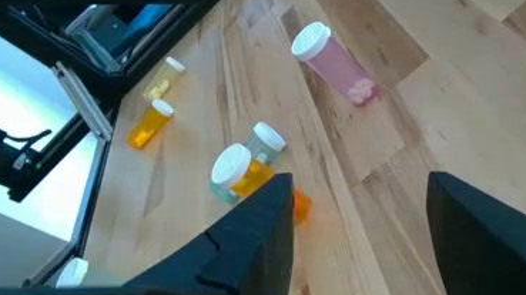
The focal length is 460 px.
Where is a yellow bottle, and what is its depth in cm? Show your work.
Position in the image: (161, 111)
Endpoints: (135, 147), (166, 103)
Size in the image = sqrt((166 - 135)**2 + (147 - 103)**2) = 54 px
Physical size ~ 6.6 cm
Depth = focal length * physical size / size in the image = 460 * 6.6 / 54 = 56.2 cm
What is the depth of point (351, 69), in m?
0.306
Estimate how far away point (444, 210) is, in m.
0.094
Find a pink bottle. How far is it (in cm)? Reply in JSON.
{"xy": [320, 49], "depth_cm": 28.4}
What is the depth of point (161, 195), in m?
0.443
